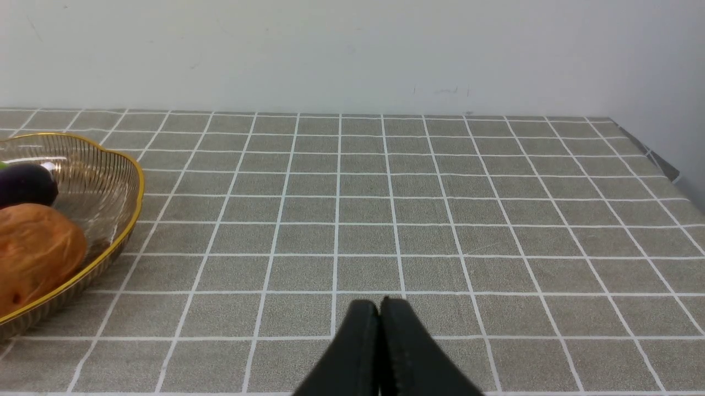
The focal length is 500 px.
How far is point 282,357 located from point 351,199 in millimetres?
181

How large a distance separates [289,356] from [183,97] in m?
0.39

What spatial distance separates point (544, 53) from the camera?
0.57m

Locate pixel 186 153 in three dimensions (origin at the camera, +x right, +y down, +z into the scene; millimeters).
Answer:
(-185, -57, 525)

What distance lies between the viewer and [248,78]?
0.58 m

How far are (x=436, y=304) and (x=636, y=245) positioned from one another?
0.19m

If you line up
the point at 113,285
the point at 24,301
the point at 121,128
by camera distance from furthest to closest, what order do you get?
the point at 121,128
the point at 113,285
the point at 24,301

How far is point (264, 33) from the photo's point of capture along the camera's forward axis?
553 millimetres

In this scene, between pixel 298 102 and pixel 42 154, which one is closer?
pixel 42 154

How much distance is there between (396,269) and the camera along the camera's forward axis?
38.9cm

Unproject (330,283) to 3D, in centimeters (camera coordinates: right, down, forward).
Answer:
(-2.5, 5.8, 37.6)

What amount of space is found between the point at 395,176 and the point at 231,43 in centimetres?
24.3

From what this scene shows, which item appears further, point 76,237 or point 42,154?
point 42,154

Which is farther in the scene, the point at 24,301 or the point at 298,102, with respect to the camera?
the point at 298,102

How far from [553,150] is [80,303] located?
468 mm

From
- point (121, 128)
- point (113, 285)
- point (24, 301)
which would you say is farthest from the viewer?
point (121, 128)

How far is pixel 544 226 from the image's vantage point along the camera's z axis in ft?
1.44

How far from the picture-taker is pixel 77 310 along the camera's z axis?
13.81 inches

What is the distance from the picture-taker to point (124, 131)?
56.0 cm

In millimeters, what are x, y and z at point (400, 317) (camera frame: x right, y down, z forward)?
(8, 23, 103)

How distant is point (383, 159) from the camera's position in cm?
52.6

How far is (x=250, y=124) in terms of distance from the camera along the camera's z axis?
0.58 m

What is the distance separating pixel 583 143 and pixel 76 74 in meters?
0.58
